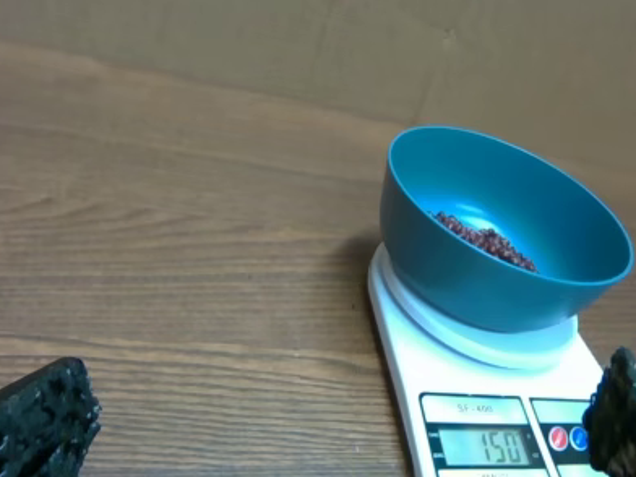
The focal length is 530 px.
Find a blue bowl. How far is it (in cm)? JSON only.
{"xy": [461, 174], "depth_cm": 41.8}
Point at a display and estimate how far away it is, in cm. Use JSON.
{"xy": [476, 446], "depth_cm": 27.9}
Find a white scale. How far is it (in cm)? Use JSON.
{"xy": [494, 388], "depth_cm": 31.1}
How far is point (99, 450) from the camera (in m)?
0.235
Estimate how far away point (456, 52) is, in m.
0.641
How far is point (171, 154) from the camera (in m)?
0.450
